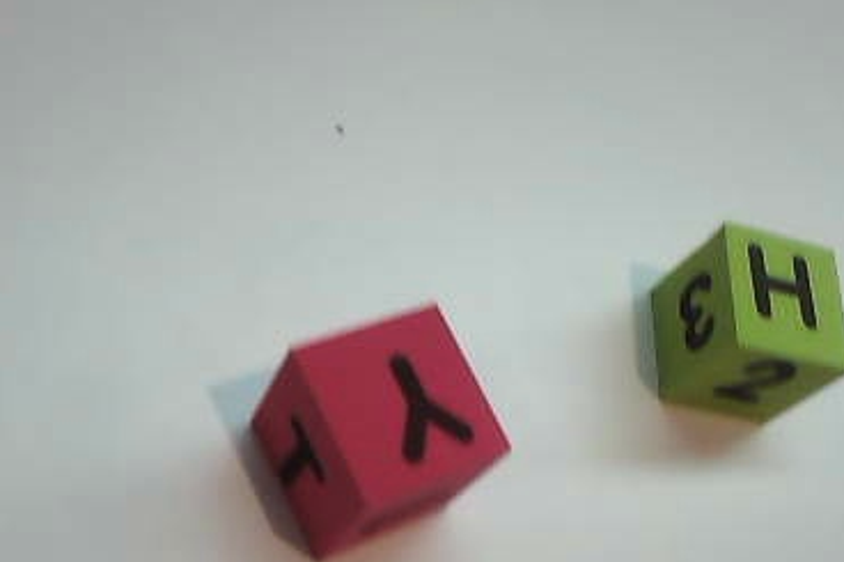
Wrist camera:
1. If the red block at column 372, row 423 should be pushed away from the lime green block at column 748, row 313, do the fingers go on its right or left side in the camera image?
right
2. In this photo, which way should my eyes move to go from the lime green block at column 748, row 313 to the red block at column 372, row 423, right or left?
left
